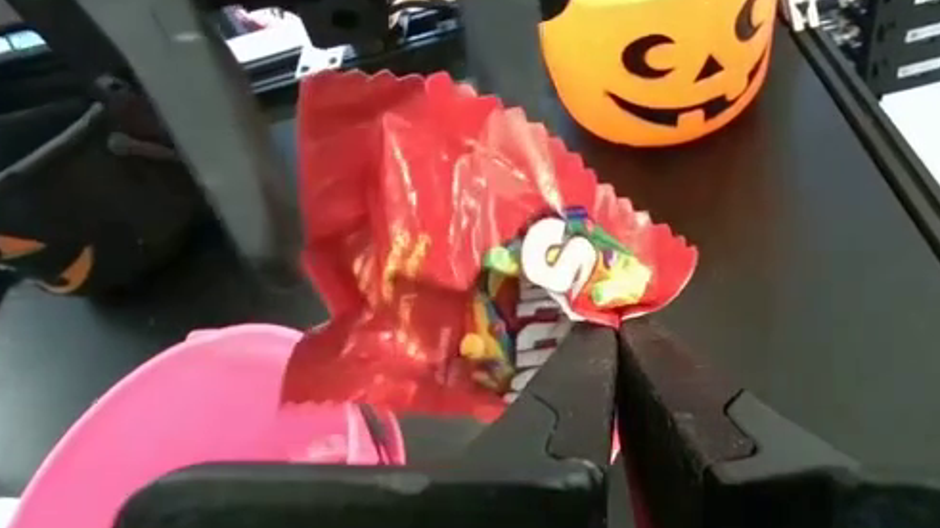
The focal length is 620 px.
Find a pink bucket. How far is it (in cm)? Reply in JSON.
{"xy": [192, 412], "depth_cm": 28.2}
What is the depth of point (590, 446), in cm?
6.2
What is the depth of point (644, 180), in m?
0.421
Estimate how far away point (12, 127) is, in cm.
49.1
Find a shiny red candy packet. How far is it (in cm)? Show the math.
Location: (477, 247)
Endpoints: (484, 417), (501, 106)
Apparent size = √((501 - 484)² + (417 - 106)²) = 311 px
Actual size ≈ 5.5 cm
Depth = focal length × actual size / apparent size = 620 × 5.5 / 311 = 11.0 cm
